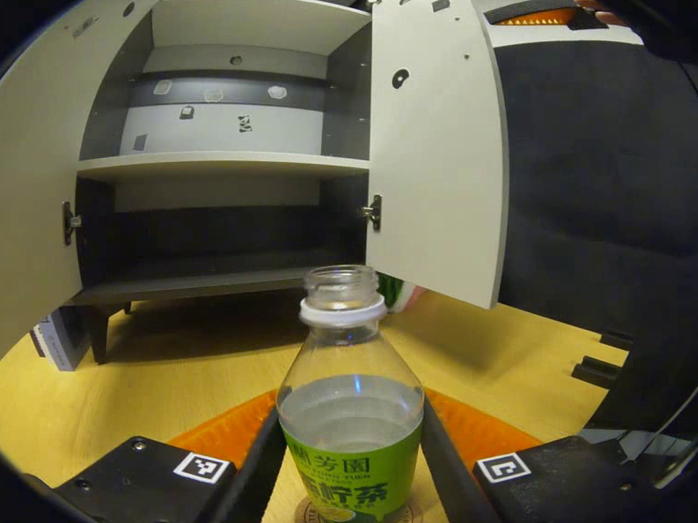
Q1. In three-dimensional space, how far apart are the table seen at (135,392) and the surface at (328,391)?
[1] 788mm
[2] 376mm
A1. [2] 376mm

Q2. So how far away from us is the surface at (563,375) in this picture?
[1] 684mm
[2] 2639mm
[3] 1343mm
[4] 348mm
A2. [4] 348mm

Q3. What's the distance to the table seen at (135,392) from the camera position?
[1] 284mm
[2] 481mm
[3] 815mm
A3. [1] 284mm

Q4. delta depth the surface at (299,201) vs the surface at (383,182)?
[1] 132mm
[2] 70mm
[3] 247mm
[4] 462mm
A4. [3] 247mm

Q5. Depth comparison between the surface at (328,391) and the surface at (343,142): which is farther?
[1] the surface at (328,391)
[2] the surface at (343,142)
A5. [2] the surface at (343,142)

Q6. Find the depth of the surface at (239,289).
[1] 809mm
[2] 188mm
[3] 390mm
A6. [3] 390mm

